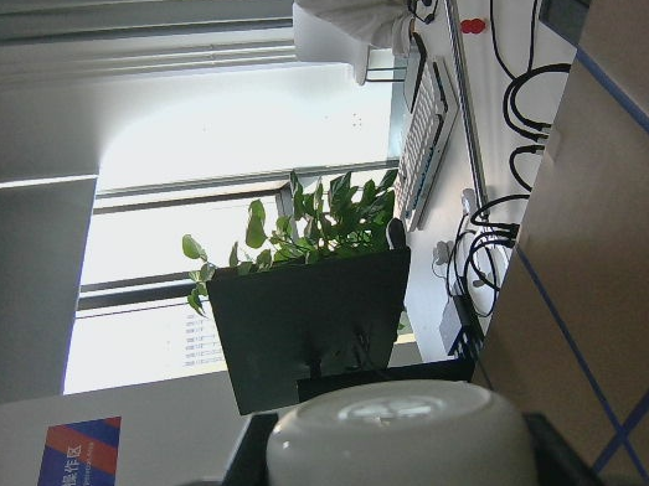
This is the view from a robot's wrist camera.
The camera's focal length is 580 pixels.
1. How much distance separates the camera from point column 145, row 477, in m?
2.36 metres.
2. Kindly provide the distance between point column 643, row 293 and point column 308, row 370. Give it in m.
0.74 metres.
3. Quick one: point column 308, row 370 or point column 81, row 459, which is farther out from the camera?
Point column 81, row 459.
